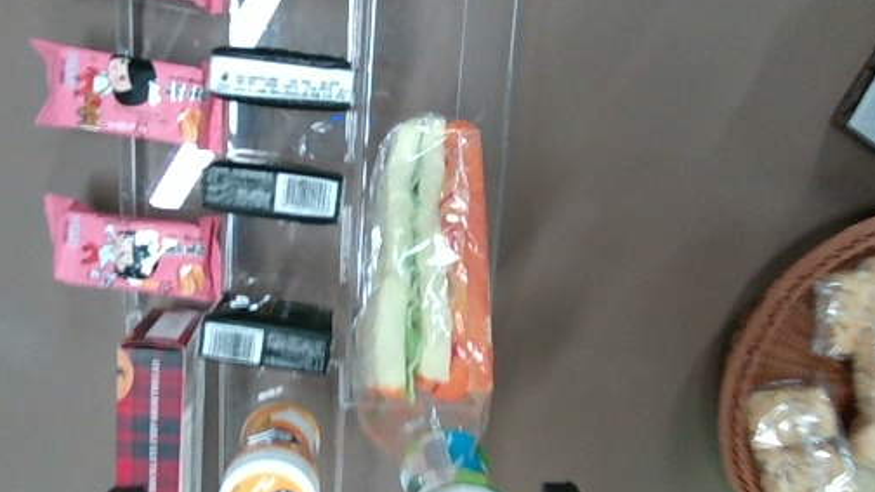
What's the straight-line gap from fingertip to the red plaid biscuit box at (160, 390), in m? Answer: 0.284
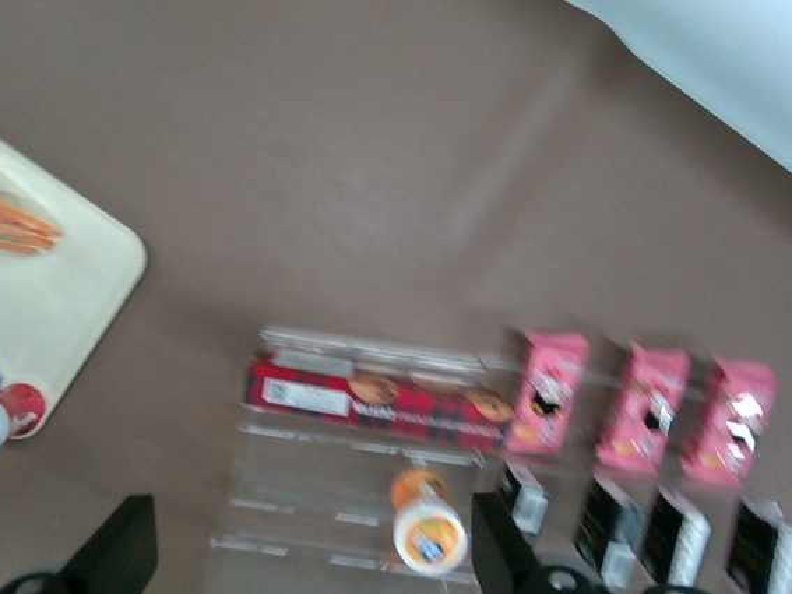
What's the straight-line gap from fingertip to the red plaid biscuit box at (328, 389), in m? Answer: 0.317
